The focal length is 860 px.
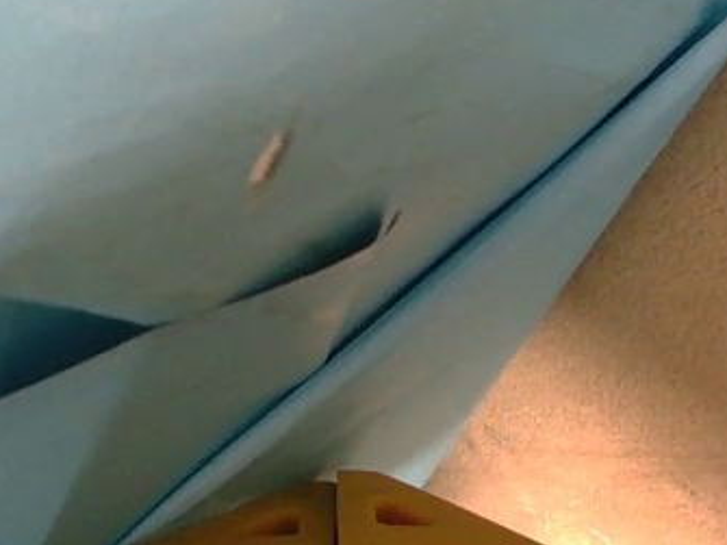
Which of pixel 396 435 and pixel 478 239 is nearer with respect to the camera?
pixel 478 239

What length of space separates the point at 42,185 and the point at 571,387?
72 millimetres

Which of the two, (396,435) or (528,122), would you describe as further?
(396,435)

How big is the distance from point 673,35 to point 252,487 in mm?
58

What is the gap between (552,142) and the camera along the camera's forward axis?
0.076m

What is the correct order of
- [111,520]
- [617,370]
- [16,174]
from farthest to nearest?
[617,370] > [111,520] > [16,174]

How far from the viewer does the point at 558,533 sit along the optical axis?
0.399 ft

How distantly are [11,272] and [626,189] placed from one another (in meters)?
0.057

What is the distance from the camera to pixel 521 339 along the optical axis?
10.2cm

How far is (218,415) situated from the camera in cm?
7.6

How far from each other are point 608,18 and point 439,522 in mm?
48

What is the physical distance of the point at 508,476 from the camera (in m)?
0.126

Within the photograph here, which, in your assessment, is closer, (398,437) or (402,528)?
(402,528)

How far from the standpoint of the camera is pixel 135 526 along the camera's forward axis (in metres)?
0.079

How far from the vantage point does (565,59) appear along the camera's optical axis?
0.230 ft

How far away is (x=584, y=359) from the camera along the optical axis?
103mm

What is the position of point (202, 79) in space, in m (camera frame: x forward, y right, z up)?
(0.060, -0.011, 0.014)

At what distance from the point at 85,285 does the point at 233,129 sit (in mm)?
15

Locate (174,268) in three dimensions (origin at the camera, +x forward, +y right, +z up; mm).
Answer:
(64, -14, 0)

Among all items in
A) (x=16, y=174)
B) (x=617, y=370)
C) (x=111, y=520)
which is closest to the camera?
(x=16, y=174)

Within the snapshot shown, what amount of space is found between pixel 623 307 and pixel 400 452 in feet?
0.107

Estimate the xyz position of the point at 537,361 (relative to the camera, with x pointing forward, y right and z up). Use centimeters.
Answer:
(11.0, 2.2, -1.1)

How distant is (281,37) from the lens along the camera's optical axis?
0.061m
